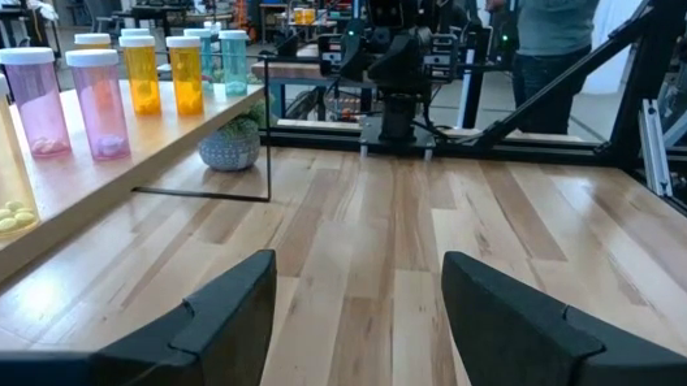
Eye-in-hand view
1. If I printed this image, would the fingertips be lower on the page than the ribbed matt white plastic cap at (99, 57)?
yes
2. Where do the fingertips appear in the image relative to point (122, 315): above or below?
above
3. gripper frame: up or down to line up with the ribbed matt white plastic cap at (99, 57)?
up
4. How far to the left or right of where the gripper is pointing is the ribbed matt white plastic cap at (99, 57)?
left 14.1 cm
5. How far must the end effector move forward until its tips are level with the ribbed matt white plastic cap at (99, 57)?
15.3 cm
